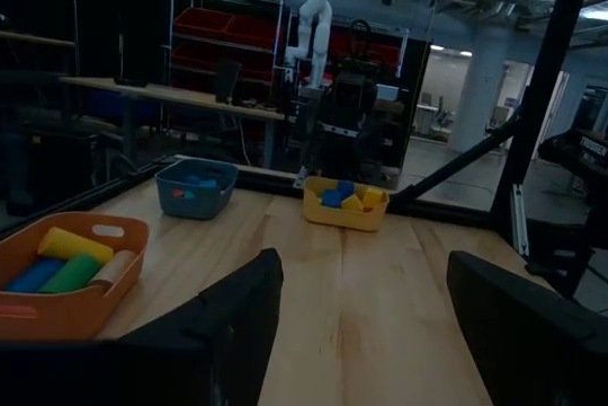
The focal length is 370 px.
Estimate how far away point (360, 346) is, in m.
0.363
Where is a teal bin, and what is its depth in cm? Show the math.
Location: (186, 199)
Edges: (158, 189), (232, 189)
Size in the image = 232 - 158 = 74 px
True size ≈ 11.4 cm
Distance from the camera = focal length · true size / size in the image = 370 · 11.4 / 74 = 57.0 cm
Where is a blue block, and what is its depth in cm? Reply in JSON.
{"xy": [331, 199], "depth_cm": 63.2}
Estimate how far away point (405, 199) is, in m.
0.765
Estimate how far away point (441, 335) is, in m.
0.401
